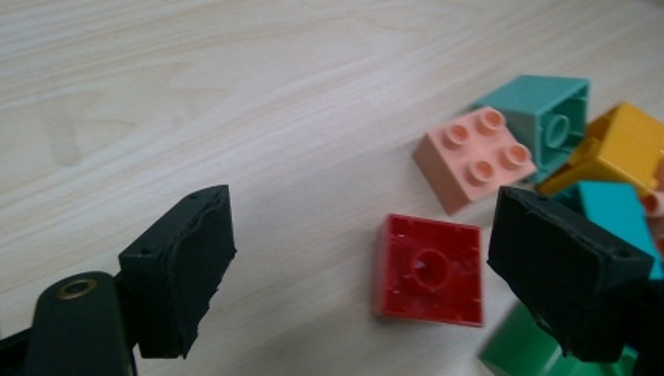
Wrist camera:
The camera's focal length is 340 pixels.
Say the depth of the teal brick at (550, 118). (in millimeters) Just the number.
132
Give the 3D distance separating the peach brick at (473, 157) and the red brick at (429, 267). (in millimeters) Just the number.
44
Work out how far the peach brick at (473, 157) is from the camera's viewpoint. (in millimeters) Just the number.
125
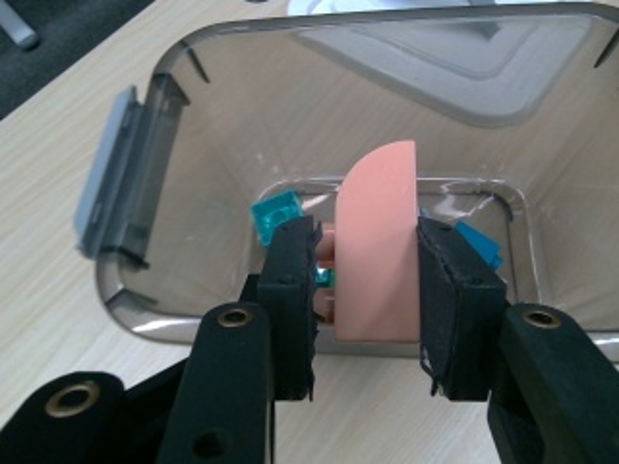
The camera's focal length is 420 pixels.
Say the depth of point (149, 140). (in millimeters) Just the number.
204
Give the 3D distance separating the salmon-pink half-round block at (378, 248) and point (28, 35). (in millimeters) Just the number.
1773
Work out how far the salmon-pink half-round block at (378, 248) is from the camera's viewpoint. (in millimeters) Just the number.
106
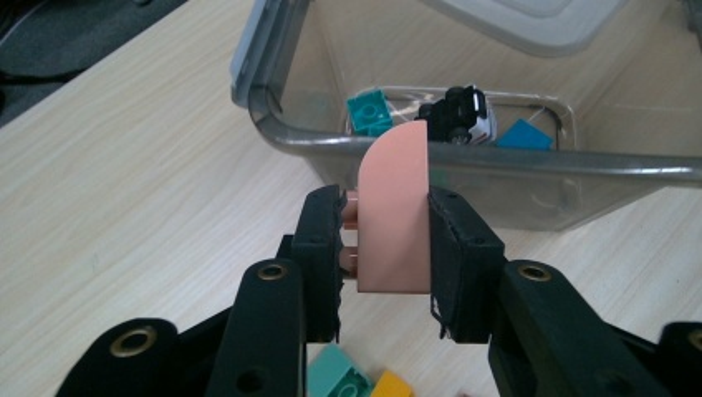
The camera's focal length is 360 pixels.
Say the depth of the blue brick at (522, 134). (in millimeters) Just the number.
264
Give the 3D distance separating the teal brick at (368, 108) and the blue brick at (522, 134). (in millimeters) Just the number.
122
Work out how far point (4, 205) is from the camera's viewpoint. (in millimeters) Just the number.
342
